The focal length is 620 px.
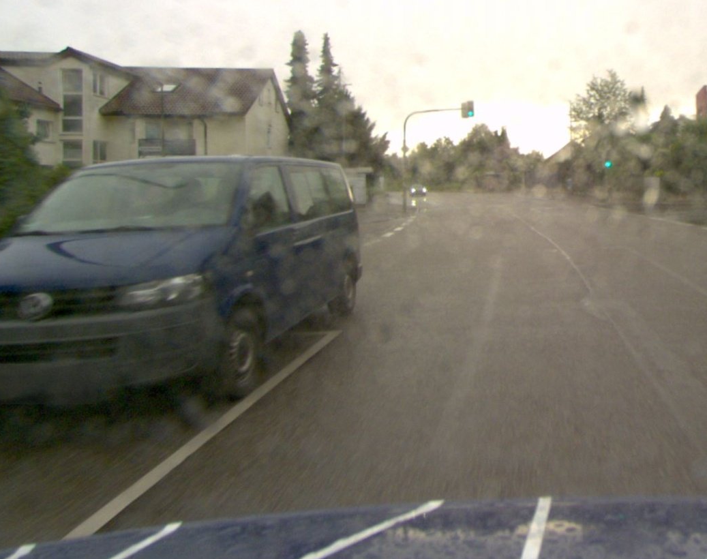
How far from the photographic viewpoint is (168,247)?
17.2 ft

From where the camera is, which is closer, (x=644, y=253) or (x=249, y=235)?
(x=249, y=235)

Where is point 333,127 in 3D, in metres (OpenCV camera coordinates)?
(-1.17, -11.12, 46.99)

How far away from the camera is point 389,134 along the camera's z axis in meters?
49.9

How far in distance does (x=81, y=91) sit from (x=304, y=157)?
14.8 meters

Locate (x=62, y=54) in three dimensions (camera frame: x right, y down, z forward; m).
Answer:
(-15.34, -12.72, 39.61)

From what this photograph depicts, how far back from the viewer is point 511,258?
13403 mm

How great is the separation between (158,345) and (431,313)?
443 cm

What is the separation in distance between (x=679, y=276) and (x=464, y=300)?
3635 millimetres

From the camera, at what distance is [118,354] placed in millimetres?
4559

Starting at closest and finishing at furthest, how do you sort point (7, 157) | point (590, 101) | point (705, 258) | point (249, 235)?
point (249, 235) → point (7, 157) → point (705, 258) → point (590, 101)

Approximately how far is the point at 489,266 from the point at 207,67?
38.0m

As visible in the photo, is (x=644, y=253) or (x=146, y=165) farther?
(x=146, y=165)

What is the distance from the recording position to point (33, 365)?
15.1 feet

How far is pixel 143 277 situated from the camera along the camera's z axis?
16.0 ft

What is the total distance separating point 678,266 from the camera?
10.2 metres

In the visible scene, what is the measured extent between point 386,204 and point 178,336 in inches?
1608

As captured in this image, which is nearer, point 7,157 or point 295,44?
point 7,157

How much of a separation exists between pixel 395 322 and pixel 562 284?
3189 mm

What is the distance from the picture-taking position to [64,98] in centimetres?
4035

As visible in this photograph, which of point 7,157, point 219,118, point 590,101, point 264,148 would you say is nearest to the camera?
point 7,157

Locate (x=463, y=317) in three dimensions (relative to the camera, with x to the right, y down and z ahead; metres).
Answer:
(1.42, 0.49, 7.95)

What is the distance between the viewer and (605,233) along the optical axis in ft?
56.7
